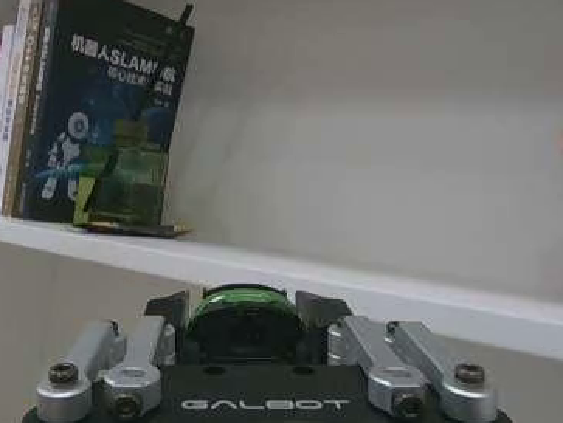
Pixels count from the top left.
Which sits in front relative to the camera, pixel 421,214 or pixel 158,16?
Weighing pixel 421,214 against pixel 158,16 for camera distance, the nearer is pixel 421,214.
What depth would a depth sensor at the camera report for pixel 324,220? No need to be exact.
Relative to the camera, pixel 324,220 sits at a depth of 643 millimetres.
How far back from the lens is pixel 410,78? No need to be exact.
Along the camera's viewing axis, pixel 410,78 is 609 millimetres out.
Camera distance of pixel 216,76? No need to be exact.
Judging by eye, pixel 216,76 is 725 millimetres from the camera.
